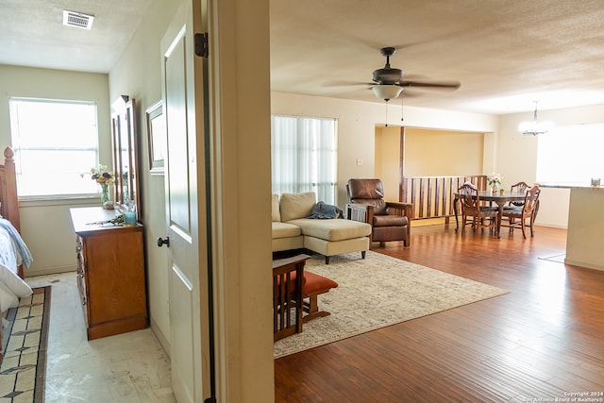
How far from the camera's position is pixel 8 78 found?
4.30 m

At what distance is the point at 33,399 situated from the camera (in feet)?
6.75

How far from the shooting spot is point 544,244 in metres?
6.14

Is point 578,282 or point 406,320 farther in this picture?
point 578,282

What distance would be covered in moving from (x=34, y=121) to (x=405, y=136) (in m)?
6.67

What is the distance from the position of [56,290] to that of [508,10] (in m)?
4.91

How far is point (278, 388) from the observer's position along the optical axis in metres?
2.17

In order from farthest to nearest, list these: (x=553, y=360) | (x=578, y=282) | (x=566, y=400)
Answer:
1. (x=578, y=282)
2. (x=553, y=360)
3. (x=566, y=400)

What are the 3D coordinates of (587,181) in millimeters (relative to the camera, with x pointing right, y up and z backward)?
(5660, 393, -7363)

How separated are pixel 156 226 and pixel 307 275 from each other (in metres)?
1.28

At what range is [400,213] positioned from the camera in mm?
6488

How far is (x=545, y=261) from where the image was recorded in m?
5.04

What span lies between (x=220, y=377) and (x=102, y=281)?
1.75 meters

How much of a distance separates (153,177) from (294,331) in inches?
61.4

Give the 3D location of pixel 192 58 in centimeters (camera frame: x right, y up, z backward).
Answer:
(-43, 56, -146)

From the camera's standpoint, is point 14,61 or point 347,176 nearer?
point 14,61

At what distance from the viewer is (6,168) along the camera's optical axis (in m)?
4.06

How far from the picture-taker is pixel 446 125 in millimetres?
7996

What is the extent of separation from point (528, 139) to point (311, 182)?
205 inches

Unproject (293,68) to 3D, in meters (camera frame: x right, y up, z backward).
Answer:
(-0.10, 1.58, -4.40)

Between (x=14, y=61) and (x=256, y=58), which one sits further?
(x=14, y=61)

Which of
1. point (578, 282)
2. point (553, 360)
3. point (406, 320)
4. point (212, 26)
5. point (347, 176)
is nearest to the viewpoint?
point (212, 26)

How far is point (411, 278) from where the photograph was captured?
427cm
